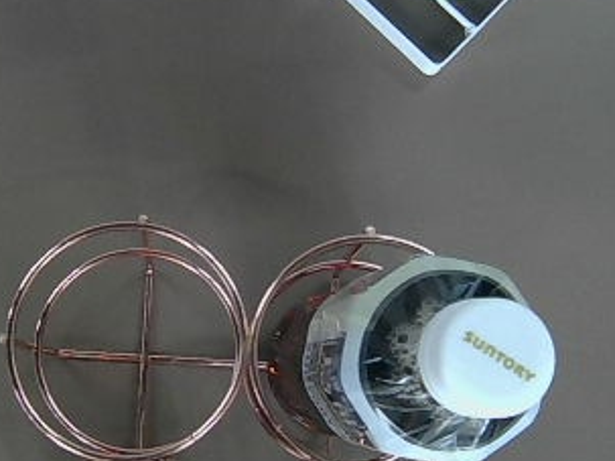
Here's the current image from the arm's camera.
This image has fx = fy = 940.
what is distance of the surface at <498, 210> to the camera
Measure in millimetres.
~475 millimetres
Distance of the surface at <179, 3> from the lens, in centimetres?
~46.7 centimetres
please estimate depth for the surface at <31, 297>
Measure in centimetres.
~44.3 centimetres
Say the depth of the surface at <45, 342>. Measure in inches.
~17.4 inches
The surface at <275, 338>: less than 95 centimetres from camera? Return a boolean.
true
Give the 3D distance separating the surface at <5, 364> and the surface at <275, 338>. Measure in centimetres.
~13.1 centimetres
